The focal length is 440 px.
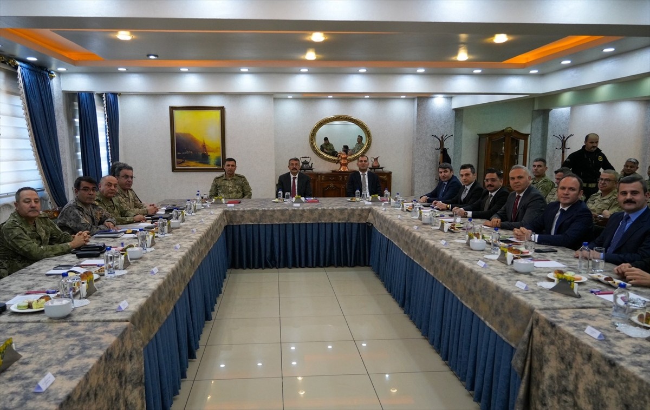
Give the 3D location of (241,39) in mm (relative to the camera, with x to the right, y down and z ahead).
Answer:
(-913, -1823, 4836)

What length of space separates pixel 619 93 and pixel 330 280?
22.0 ft

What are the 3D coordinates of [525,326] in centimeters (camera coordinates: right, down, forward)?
(91, 55, 200)

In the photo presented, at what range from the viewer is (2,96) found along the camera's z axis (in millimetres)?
5305

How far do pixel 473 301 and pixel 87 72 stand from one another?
21.3 feet

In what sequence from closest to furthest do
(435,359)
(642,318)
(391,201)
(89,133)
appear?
(642,318) → (435,359) → (391,201) → (89,133)

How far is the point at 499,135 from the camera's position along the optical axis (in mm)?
9703

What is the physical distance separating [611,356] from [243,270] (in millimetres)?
4281

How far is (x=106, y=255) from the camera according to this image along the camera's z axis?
2445 millimetres

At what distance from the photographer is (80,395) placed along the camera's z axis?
137 centimetres

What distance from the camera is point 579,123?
10.9 meters

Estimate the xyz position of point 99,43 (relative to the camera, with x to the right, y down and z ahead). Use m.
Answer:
(-2.56, -1.84, 5.00)

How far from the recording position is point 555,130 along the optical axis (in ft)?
33.2

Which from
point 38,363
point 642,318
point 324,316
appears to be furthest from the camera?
point 324,316

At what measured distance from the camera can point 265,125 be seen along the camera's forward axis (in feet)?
26.7

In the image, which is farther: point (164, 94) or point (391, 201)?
point (164, 94)

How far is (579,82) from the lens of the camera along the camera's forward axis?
20.5 ft

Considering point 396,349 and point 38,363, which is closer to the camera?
point 38,363

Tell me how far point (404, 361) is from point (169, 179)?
651 centimetres

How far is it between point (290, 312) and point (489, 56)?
4.33m

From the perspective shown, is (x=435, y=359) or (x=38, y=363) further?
(x=435, y=359)

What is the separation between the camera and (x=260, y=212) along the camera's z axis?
521cm

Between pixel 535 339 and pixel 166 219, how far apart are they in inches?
132
